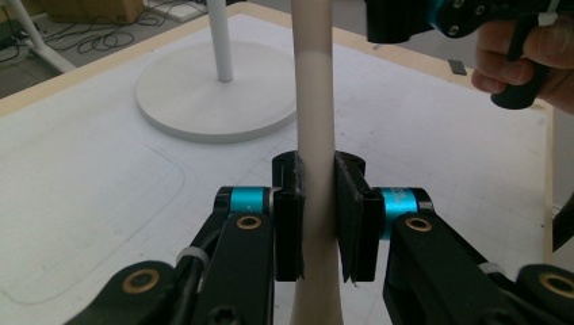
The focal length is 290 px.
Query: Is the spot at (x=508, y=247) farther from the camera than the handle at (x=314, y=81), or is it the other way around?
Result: Looks like the spot at (x=508, y=247).
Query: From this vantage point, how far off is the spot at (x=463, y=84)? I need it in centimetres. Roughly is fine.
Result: Looks like 43 centimetres.
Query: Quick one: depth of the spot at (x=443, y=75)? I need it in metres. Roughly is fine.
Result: Depth: 0.44 metres.
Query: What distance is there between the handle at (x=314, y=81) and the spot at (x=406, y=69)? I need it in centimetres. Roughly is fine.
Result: Just about 37 centimetres.
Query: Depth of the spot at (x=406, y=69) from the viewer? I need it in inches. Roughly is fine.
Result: Close to 17 inches.
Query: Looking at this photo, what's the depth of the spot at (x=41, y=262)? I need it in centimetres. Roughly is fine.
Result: I'd estimate 21 centimetres.
